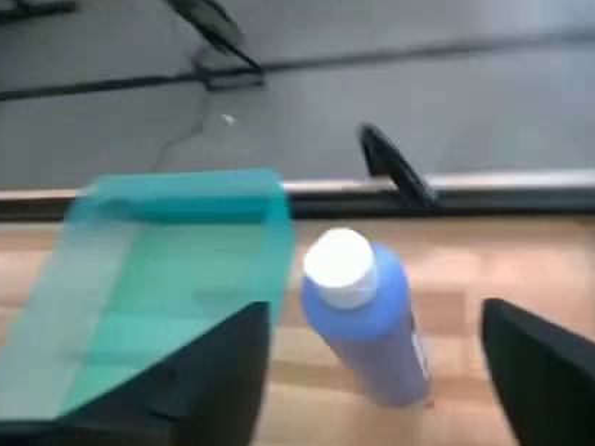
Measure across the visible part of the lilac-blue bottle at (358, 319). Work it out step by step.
Actual span ≈ 4.5 cm
Endpoints: (313, 329), (412, 309)
Apparent span = √((412 − 313)² + (329 − 309)²) = 101 px
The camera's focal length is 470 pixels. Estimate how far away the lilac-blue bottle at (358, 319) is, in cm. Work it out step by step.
Depth = focal length × actual span ÷ apparent span = 470 × 4.5 ÷ 101 = 20.9 cm
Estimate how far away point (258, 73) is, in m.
1.935
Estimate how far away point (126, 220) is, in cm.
44.1
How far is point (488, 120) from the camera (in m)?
1.494
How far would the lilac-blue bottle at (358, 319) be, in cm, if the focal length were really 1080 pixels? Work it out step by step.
Depth = focal length × actual span ÷ apparent span = 1080 × 4.5 ÷ 101 = 48.1 cm
